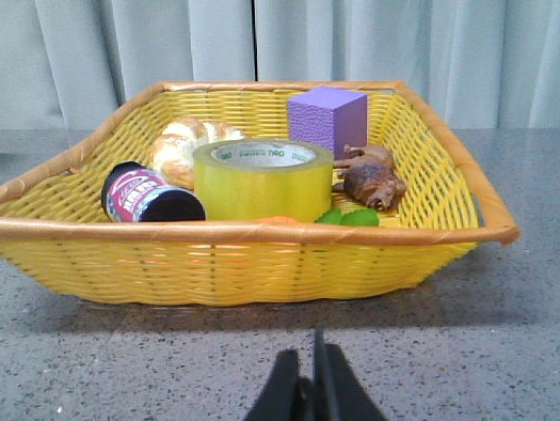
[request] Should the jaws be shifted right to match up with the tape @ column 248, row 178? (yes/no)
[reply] no
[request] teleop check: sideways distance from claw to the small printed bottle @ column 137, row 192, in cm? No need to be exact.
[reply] With respect to the gripper tips, the lateral displacement of the small printed bottle @ column 137, row 192 is 11 cm left.
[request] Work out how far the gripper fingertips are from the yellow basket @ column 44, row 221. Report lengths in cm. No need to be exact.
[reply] The separation between the fingertips and the yellow basket @ column 44, row 221 measures 19 cm.
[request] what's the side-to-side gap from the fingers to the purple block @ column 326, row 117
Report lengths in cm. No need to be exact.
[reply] The left-right offset of the purple block @ column 326, row 117 with respect to the end effector is 2 cm right.
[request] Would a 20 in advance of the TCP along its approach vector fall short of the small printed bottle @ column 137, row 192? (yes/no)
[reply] no
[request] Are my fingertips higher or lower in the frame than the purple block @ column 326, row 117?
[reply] The fingertips are lower in the frame.
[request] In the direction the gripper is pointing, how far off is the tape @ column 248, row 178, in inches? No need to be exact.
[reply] The tape @ column 248, row 178 lies ahead of the gripper tips, along the gripper axis, by 10 in.
